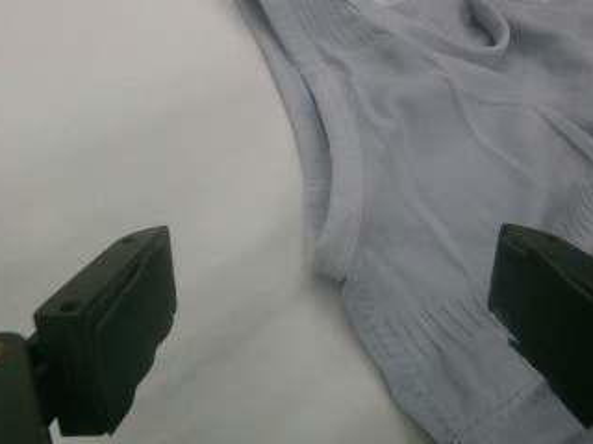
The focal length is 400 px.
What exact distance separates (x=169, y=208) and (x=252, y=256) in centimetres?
3.9

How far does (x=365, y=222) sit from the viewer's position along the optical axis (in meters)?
0.18

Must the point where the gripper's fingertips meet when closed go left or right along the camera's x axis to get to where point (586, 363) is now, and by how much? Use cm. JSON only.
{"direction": "right", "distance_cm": 4.1}

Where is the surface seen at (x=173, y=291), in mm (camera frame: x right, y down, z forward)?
(-29, 16, 95)

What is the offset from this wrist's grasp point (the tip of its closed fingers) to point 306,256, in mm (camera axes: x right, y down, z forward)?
(-4, 7, 53)

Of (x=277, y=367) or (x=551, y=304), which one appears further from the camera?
(x=277, y=367)

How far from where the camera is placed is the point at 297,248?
0.551ft

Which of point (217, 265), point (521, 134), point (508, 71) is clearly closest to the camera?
point (217, 265)

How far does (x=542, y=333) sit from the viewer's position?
7.9 cm

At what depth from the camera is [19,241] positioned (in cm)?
14.5

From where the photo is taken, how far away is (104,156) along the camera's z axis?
168mm

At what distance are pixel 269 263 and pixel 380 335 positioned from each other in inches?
2.04

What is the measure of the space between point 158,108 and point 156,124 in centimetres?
1.0

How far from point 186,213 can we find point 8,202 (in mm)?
66

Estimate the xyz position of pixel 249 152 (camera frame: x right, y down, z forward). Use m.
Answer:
(-0.022, -0.032, 0.185)

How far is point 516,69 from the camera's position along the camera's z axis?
0.26 m

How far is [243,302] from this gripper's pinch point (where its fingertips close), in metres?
0.05

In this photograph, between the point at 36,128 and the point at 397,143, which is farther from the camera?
the point at 397,143

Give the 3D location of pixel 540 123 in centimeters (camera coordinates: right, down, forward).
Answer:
(14.7, -6.0, 24.2)

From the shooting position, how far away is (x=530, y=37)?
28.5cm

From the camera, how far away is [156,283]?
8.6 cm

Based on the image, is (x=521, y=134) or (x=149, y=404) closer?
(x=149, y=404)

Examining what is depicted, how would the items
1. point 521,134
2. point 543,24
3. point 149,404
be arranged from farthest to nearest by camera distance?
point 543,24 → point 521,134 → point 149,404

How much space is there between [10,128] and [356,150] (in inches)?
6.01

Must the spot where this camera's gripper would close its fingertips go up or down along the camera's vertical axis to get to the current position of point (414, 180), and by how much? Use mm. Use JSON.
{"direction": "up", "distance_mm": 28}

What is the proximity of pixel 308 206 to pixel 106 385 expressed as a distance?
0.12 m

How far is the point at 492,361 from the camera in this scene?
0.16 metres
